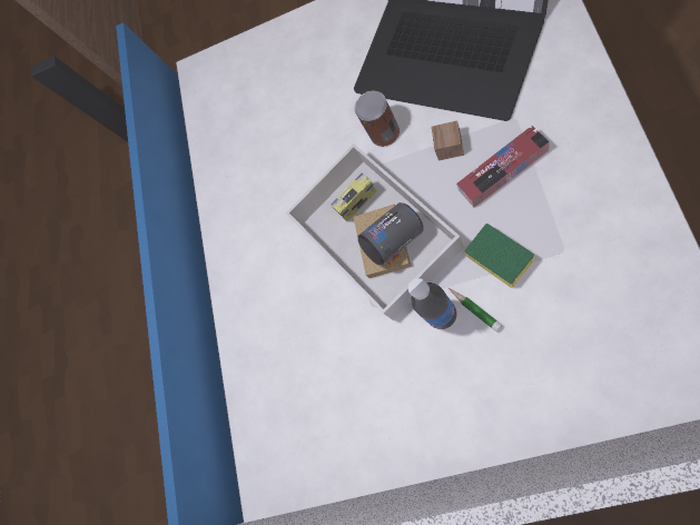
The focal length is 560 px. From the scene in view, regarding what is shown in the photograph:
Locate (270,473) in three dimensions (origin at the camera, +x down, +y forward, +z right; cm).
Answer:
(41.2, 109.7, -15.4)

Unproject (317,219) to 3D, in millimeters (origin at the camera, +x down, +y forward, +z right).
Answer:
(-92, 1207, -70)

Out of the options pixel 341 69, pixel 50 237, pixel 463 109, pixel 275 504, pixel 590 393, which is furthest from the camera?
pixel 50 237

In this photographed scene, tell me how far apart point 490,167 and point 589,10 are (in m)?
1.201

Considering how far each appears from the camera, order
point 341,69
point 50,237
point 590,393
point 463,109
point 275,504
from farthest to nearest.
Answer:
point 50,237, point 341,69, point 463,109, point 275,504, point 590,393

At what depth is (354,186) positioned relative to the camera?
111.5 cm

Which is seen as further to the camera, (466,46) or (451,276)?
(466,46)

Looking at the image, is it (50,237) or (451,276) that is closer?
(451,276)

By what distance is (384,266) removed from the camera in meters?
1.104

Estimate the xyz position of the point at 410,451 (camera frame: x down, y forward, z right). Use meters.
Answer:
(0.346, 1.028, 0.110)

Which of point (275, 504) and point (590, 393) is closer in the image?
point (590, 393)

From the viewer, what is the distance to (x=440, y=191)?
114.0 cm

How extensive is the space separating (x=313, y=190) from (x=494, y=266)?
395mm

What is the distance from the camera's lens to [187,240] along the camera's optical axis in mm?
1287

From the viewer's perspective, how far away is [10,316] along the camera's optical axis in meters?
2.346

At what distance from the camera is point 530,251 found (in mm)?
1015

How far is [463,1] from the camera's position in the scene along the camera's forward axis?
3.969 ft

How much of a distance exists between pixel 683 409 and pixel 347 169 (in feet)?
2.472

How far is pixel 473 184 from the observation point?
1081 millimetres

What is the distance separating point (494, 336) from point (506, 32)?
638 millimetres

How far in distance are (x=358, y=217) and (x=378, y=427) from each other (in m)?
0.416

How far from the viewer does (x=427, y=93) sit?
3.916 ft

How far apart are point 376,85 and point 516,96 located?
0.304m
